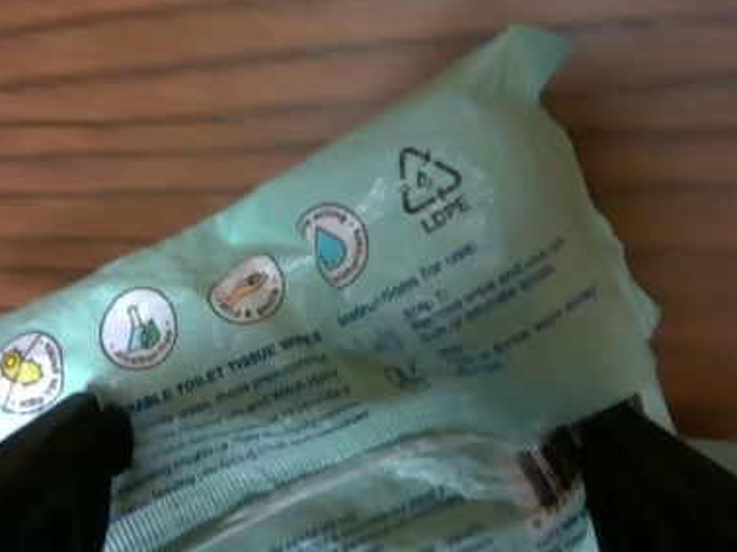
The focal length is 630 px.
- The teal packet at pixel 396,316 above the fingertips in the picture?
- yes
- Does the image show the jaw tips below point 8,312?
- yes
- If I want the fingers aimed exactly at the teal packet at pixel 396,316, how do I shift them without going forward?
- right: 0.5 centimetres, up: 2.0 centimetres
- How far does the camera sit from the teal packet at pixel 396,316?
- about 8.7 centimetres
